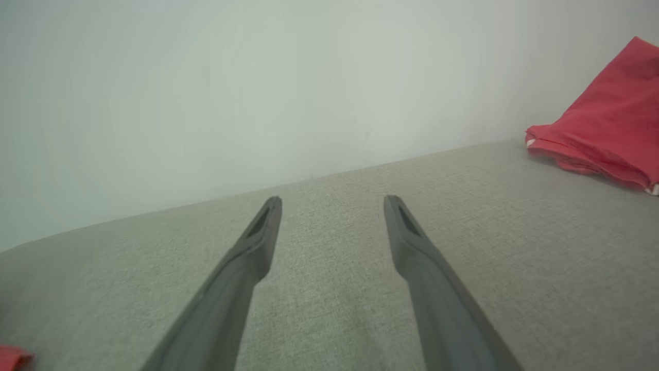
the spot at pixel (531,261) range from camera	177mm
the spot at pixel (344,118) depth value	483mm
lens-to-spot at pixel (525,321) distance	141mm
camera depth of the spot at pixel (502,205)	239mm
